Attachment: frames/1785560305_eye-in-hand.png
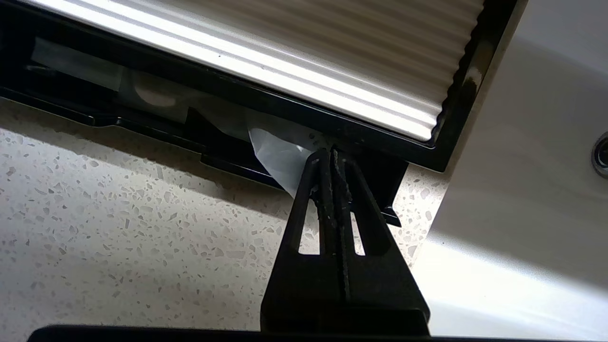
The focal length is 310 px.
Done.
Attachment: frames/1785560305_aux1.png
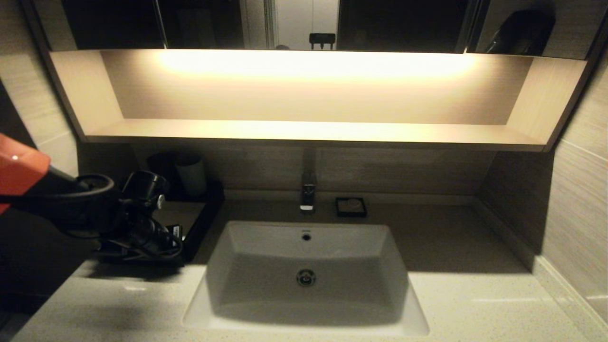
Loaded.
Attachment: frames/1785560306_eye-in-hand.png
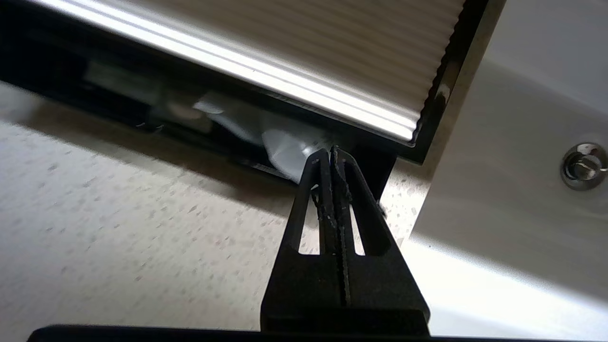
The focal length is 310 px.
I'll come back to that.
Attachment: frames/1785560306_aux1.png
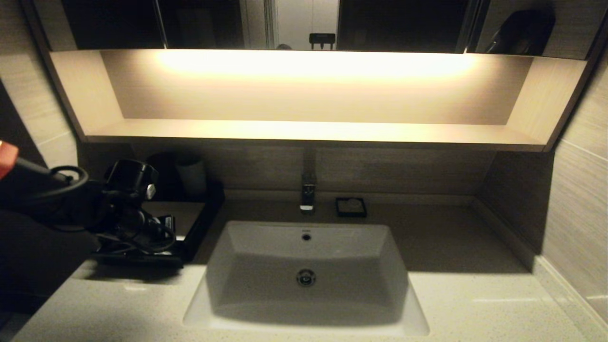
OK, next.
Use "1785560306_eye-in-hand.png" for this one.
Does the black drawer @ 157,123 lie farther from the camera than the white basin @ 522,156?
nope
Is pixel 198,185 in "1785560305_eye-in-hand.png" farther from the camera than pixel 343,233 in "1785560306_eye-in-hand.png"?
yep
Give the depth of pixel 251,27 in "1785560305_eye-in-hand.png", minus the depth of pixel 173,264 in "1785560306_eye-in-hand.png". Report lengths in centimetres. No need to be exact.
-11
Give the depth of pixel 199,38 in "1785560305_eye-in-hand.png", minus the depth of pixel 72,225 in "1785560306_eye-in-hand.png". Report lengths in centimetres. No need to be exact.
-10
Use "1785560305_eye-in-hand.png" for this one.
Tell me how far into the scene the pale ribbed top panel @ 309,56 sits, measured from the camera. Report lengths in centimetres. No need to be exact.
11
